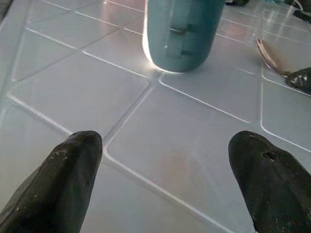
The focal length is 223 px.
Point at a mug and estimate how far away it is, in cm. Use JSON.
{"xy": [183, 33], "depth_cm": 19.7}
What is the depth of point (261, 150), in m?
0.080
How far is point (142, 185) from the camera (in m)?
0.130
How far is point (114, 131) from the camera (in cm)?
16.1
